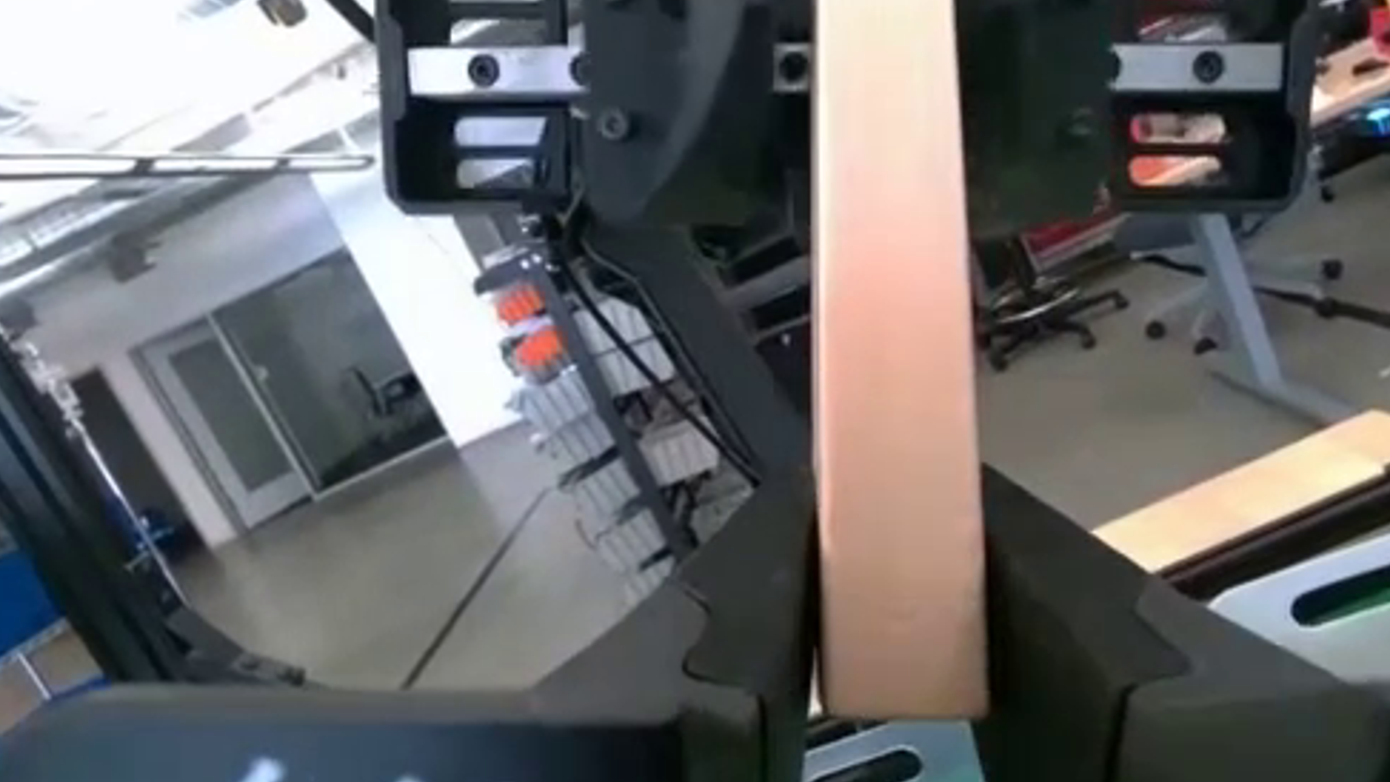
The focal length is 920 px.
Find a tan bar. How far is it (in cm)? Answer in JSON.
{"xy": [903, 666], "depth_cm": 8.1}
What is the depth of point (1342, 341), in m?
2.578
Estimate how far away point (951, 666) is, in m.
0.081
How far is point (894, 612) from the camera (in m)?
0.082
